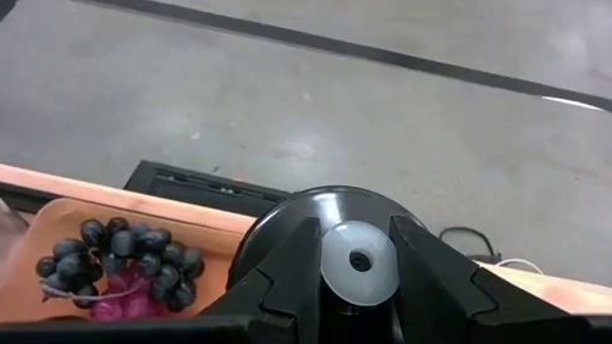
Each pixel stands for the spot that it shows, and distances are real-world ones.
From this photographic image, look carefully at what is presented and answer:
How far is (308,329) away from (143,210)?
0.313 m

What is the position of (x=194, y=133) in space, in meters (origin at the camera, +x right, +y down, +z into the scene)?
(-0.393, -0.137, 1.430)

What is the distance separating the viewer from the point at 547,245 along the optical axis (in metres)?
1.311

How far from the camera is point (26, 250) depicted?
0.310m

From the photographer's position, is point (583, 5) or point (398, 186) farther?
point (583, 5)

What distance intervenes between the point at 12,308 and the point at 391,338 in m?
0.324

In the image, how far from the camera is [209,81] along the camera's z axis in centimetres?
154.3

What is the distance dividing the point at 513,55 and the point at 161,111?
1.487 metres

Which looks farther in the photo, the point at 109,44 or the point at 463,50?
the point at 463,50

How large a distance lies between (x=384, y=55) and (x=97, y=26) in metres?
1.175

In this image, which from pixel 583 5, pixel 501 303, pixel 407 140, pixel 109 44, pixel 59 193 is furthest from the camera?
pixel 583 5

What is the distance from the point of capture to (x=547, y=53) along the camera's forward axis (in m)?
1.719

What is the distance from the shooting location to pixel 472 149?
1.469 m

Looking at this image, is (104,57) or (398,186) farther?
(104,57)

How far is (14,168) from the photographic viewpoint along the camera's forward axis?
0.395m

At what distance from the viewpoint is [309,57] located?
162.7 cm

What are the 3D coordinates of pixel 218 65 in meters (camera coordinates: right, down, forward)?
(-0.344, -0.421, 1.580)

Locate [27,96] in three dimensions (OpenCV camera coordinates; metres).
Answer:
(-0.995, -0.269, 1.457)

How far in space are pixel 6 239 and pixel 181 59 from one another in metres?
1.387

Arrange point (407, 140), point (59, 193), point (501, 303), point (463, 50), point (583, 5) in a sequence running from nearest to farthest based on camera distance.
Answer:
point (501, 303)
point (59, 193)
point (407, 140)
point (463, 50)
point (583, 5)

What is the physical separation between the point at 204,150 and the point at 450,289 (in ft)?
4.561

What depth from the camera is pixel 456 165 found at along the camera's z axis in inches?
56.51

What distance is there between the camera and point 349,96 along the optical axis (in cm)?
154.8
